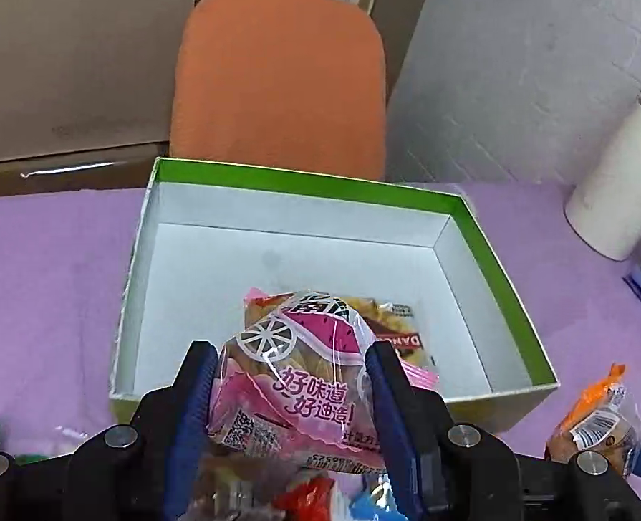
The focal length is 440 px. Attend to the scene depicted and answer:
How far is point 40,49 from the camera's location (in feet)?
1.720

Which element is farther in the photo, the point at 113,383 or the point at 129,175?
the point at 129,175

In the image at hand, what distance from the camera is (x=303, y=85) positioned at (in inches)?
26.01

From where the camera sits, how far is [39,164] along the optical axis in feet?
2.065

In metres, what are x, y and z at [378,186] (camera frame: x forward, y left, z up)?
(0.385, -0.052, 0.065)

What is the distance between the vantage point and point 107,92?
62.9cm

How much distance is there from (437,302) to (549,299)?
0.514ft

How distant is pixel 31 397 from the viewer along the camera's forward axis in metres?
0.231

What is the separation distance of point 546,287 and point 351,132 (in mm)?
426

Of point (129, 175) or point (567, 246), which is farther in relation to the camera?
point (129, 175)

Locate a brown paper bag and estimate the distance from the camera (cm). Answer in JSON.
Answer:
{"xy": [61, 50], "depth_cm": 54.4}

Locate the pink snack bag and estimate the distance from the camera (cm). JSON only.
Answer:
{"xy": [298, 380], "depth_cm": 10.0}

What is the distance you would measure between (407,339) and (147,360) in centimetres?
18.5

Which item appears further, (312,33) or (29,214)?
(312,33)

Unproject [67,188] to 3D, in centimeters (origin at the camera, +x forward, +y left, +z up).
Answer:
(67.0, 43.8, 12.3)

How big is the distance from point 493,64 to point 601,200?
433mm

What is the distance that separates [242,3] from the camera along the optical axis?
56.9 cm

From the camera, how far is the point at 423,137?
1.057 m

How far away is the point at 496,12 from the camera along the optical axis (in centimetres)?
76.8
